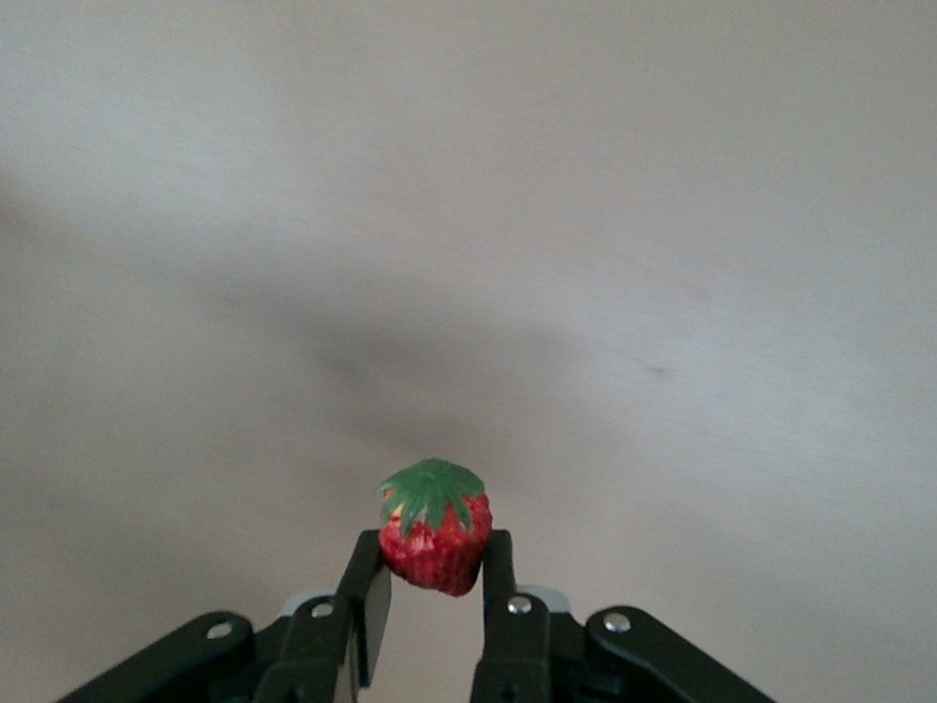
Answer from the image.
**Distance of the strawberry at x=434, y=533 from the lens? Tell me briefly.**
From the viewpoint of this photo, the strawberry at x=434, y=533 is 5.4 inches away.

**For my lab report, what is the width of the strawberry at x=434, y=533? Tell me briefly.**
To grasp the strawberry at x=434, y=533, the gripper must open about 1.1 inches.

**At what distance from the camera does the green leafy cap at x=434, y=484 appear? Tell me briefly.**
The distance between the lens and the green leafy cap at x=434, y=484 is 5.8 inches.

